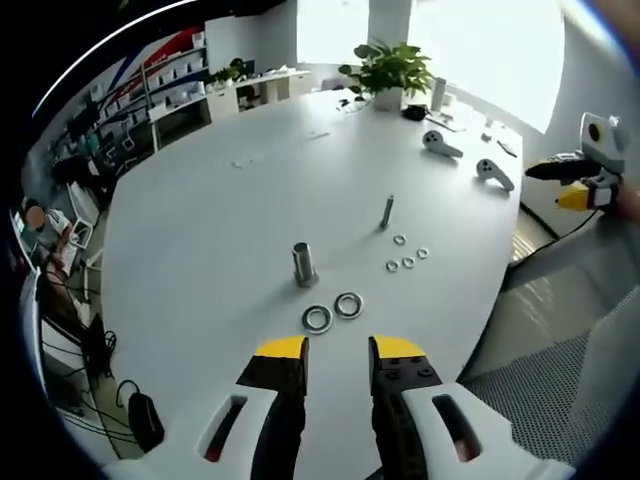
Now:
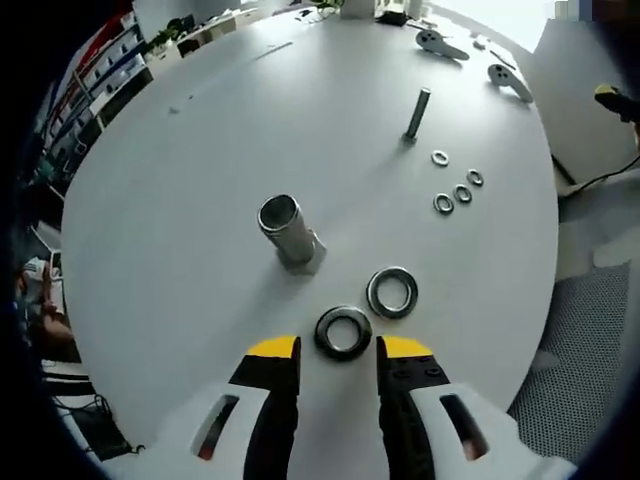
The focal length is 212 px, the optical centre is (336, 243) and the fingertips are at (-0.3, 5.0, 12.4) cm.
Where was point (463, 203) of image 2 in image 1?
[407, 268]
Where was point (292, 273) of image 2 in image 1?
[298, 285]
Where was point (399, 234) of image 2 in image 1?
[360, 278]
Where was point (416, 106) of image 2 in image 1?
[385, 207]
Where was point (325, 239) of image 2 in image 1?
[319, 272]
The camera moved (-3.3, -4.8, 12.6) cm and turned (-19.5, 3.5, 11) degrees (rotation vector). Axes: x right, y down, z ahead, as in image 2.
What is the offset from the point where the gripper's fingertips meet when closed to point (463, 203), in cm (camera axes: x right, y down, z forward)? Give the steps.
In image 1: (407, 268)
Lens distortion: too large to triangulate
Depth by eye ≈ 15.9 cm
Right of the camera ≈ 11.1 cm
Down from the camera ≈ -3.5 cm
Offset = (right, down, depth) − fingertips = (11.1, -3.5, 15.9) − (-0.3, 5.0, 12.4) = (11.4, -8.5, 3.5) cm
Would closing now pinch that exact spot? no
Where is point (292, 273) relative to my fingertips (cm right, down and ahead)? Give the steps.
In image 1: (298, 285)
Lens distortion: small
Corrected for the turn = (298, 285) rotated by (19.5, -3.5, -11) degrees = (287, 220)
Disparity in y = 220 − 273 = -53 px
Pixels from centre = 220 − 243 = -23 px
Depth = (focal length × move down − pixels from centre × move ahead) / disparity = (212 × (-4.8) − (-23) × 12.6) / (-53) = (-1017.6 − (-289.8)) / (-53) = -727.8 / (-53) = 13.7 cm
Right of the camera = (x − centre x) × depth / focal length = (292 − 336) × 13.7 / 212 = -2.8 cm
Down from the camera = (y − centre y) × depth / focal length = (273 − 243) × 13.7 / 212 = 1.9 cm
Offset = (right, down, depth) − fingertips = (-2.8, 1.9, 13.7) − (-0.3, 5.0, 12.4) = (-2.5, -3.1, 1.3) cm
Would closing now pinch that exact spot? no
